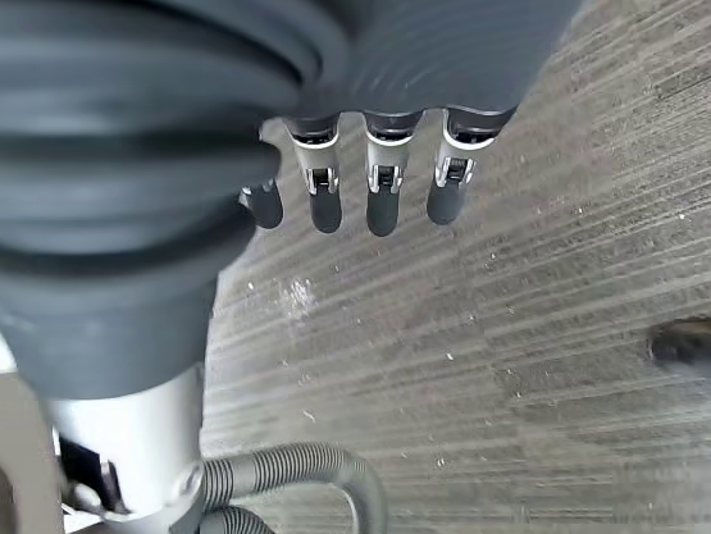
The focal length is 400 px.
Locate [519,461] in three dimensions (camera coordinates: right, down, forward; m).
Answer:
(0.251, 0.299, 0.618)

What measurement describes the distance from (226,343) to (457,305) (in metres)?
0.610

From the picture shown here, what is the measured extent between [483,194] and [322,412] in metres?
0.535

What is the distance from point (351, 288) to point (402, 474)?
0.353 metres

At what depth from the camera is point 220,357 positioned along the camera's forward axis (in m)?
1.014

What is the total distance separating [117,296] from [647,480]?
2.262ft

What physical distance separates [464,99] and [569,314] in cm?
56.5

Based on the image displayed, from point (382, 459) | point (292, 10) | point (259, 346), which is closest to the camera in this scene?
point (292, 10)

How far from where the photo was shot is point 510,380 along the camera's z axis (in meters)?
0.626

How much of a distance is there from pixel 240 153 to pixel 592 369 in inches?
24.79

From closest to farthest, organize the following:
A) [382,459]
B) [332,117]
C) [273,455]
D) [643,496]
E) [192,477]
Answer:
[192,477] < [332,117] < [273,455] < [643,496] < [382,459]

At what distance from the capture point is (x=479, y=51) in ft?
0.279

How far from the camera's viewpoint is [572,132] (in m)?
0.581

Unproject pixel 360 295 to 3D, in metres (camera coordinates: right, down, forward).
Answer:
(0.010, 0.057, 0.781)

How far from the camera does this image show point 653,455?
52.7cm

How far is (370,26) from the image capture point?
0.068m

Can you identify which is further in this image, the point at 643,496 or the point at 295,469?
the point at 643,496

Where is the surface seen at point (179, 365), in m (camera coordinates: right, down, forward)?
(-0.031, 0.017, 0.070)

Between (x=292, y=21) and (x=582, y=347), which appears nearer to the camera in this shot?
(x=292, y=21)

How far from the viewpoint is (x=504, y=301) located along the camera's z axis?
0.631 m

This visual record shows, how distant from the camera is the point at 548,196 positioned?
0.596 meters

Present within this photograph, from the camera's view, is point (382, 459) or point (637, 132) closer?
point (637, 132)

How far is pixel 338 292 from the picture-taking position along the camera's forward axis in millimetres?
811
